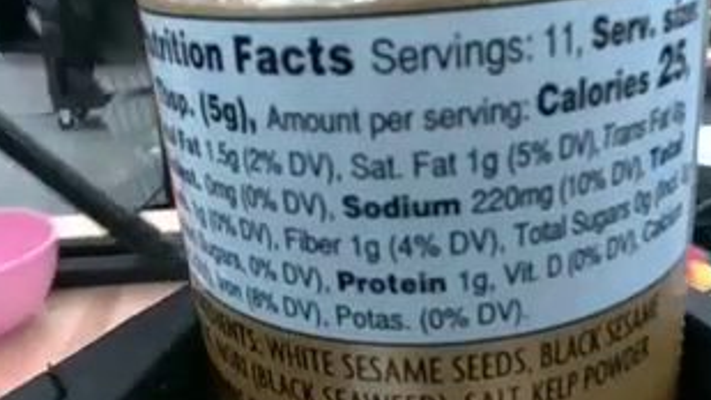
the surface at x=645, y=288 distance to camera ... 7.7 cm
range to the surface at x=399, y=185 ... 6.7 cm
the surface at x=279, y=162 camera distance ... 6.9 cm
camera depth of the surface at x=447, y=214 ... 6.8 cm
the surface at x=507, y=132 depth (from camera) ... 6.5 cm
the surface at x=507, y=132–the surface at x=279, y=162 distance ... 2.1 cm
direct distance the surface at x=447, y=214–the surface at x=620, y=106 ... 1.9 cm
